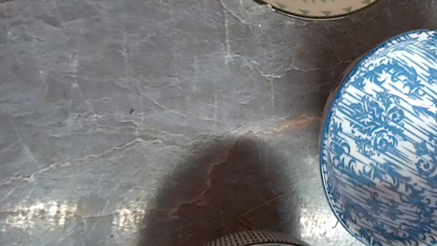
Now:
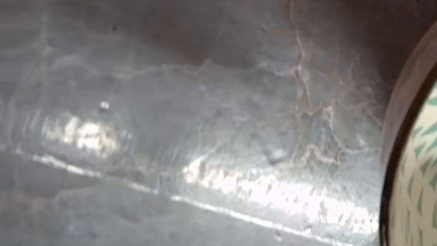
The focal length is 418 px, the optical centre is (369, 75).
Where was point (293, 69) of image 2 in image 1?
out of view
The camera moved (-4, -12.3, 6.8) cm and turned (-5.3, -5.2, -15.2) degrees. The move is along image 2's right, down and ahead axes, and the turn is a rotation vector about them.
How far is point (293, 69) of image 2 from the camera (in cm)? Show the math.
In image 1: out of view, so can't triangulate
Depth by eye ≈ 13.9 cm
